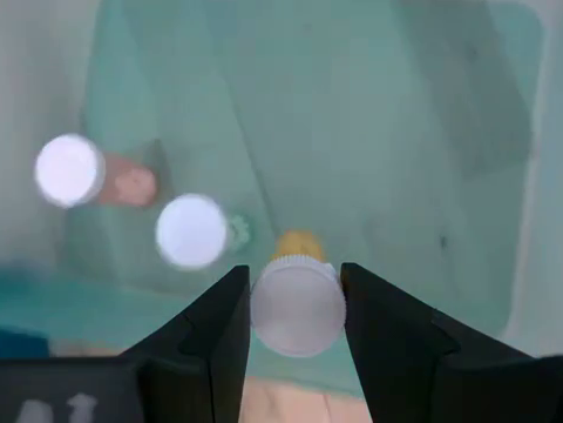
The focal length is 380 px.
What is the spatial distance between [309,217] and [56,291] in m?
0.136

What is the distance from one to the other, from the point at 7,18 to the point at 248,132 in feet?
0.570

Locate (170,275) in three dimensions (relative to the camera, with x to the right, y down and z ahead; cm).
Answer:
(-6.1, 3.5, 20.4)

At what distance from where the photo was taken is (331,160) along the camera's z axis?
19.8 cm

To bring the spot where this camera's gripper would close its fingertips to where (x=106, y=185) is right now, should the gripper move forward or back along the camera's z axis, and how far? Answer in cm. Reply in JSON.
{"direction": "forward", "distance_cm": 4.6}

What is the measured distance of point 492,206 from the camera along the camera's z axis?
18.8 cm

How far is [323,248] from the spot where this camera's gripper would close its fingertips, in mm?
87

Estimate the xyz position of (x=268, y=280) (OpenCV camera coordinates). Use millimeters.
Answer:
(-4, 19, 104)

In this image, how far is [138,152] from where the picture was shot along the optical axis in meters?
0.210

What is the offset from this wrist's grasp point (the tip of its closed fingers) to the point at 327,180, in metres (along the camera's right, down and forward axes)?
(0.020, -0.036, 0.088)

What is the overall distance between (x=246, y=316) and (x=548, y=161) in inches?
6.81

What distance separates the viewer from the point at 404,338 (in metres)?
0.068

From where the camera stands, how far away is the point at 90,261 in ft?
0.686

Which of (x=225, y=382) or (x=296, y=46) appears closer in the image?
(x=225, y=382)

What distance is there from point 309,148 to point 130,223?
0.351ft

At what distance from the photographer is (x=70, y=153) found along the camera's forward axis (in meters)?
0.149

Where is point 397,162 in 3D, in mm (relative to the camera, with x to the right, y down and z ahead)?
(58, -24, 194)

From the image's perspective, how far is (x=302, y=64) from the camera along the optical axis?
20.3 cm

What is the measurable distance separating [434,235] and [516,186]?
1.76 inches

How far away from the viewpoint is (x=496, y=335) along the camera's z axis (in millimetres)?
184

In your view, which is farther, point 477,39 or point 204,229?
point 477,39

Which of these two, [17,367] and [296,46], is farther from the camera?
[296,46]

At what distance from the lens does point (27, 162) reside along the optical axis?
0.733ft

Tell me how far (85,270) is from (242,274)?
0.152 meters

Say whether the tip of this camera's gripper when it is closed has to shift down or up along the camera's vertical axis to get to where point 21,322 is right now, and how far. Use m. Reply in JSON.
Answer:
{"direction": "down", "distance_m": 0.026}

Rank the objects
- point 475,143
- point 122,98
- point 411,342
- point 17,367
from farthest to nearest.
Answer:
point 122,98, point 475,143, point 411,342, point 17,367

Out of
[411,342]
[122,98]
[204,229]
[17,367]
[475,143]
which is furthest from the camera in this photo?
[122,98]
